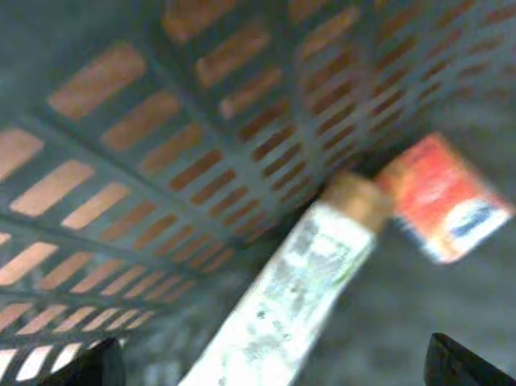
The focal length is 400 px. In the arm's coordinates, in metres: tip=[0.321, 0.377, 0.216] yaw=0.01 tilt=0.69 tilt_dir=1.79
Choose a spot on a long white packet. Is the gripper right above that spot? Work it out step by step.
Long white packet: pixel (277, 310)
Spot straight below the gripper: (318, 326)
Error right in the picture ≈ -0.027 m
Error up in the picture ≈ 0.010 m
Picture right, in the arm's axes = (cos(yaw), sin(yaw)) = (cos(0.01), sin(0.01)) = (1.000, 0.010)
Picture up, in the arm's axes = (-sin(yaw), cos(yaw)) = (-0.010, 1.000)
Move = error right × picture right + error up × picture up = -0.027 × (1.000, 0.010) + 0.010 × (-0.010, 1.000) = (-0.027, 0.010) m
Target = tip + move = (0.321, 0.377) + (-0.027, 0.010) = (0.294, 0.387) m
Length of the move = √((-0.027)² + 0.010²) = 0.029 m
Lined up (within 0.02 m)? 0.029 ≥ 0.02, so no
